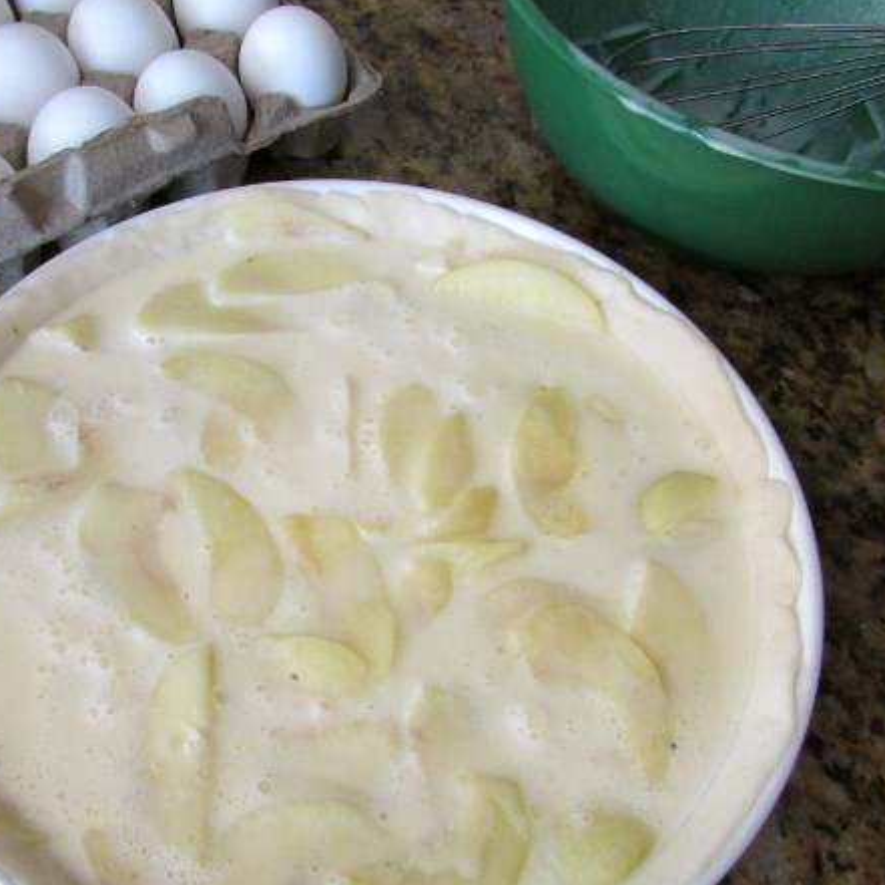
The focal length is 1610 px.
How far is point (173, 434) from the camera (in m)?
0.530
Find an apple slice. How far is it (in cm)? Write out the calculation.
Position in the image: (181, 749)
Edge pixels: (181, 847), (183, 651)
Apparent size = √((183 - 181)² + (847 - 651)²) = 196 px
Physical size ≈ 5.7 cm
Depth = focal length × physical size / apparent size = 1610 × 5.7 / 196 = 46.8 cm
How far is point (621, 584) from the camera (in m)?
0.503
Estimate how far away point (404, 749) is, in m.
0.474
